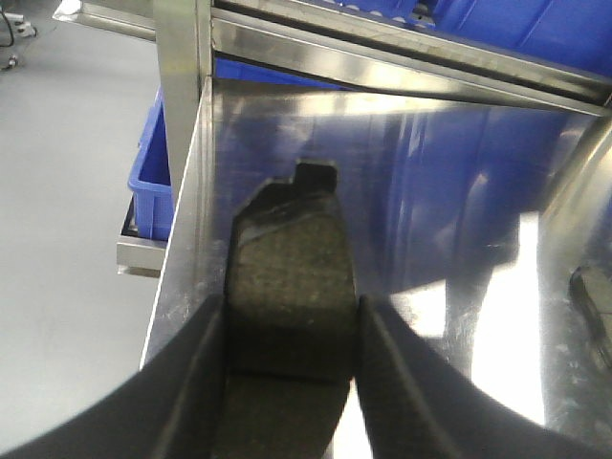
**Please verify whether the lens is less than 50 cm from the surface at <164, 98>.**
No

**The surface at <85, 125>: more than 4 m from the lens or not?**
No

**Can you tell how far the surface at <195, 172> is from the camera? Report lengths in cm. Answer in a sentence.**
The surface at <195, 172> is at a depth of 47.0 cm.

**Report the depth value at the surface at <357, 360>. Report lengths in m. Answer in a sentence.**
The distance from the camera to the surface at <357, 360> is 0.102 m.

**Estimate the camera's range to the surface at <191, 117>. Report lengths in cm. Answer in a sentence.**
Looking through the camera, the surface at <191, 117> is about 63.3 cm away.

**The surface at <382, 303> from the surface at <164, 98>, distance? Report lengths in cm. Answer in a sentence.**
Measured in 3D, the distance from the surface at <382, 303> to the surface at <164, 98> is 55.9 cm.

